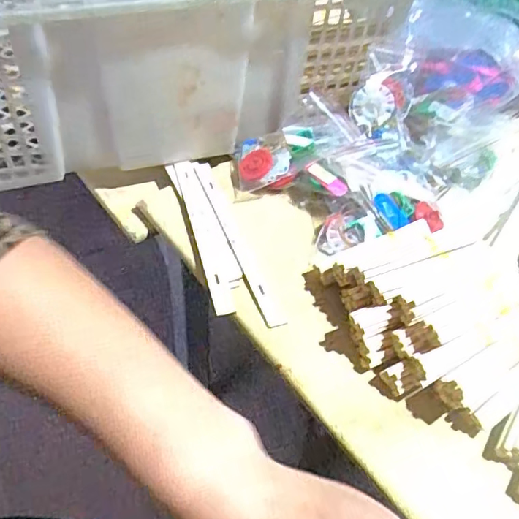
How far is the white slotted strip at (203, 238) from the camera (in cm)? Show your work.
Opposite edges: (182, 162), (230, 313)
Physical span ≈ 13.9 cm
Span in the image = √((230 − 182)² + (313 − 162)²) = 158 px
Focal length ≈ 530 px
Depth = focal length × physical span / span in the image = 530 × 13.9 / 158 = 46.6 cm
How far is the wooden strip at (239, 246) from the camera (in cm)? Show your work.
Opposite edges: (196, 162), (278, 326)
Physical span ≈ 16.1 cm
Span in the image = √((278 − 196)² + (326 − 162)²) = 183 px
Depth = focal length × physical span / span in the image = 530 × 16.1 / 183 = 46.6 cm
